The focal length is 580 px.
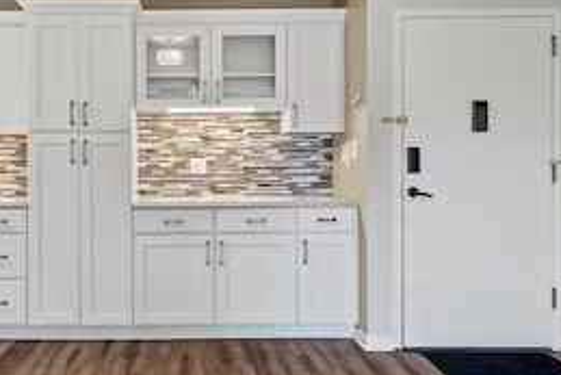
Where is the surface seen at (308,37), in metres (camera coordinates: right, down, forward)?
(0.16, -1.06, 4.19)

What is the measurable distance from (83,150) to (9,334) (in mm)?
1356

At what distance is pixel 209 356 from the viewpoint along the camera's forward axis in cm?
361

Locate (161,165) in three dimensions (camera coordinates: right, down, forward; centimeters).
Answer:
(-93, -17, 435)

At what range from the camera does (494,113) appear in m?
3.92

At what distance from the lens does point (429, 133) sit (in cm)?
387

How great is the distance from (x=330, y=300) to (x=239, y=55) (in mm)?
1809

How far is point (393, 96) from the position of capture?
3840mm

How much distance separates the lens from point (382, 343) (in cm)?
387

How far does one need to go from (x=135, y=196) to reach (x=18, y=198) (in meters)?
0.93

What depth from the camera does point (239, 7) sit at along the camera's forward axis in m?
4.37

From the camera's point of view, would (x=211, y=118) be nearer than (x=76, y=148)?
No

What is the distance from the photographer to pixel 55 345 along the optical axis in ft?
12.1

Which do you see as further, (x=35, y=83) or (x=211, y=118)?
(x=211, y=118)

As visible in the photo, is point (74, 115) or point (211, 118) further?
point (211, 118)

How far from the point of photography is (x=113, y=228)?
12.3ft

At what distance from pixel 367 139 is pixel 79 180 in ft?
6.20

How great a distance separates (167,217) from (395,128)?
1.56 meters

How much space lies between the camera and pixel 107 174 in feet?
12.3

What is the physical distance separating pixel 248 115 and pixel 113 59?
114 cm

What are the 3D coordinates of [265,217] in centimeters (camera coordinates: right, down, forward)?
(-13, 20, 396)
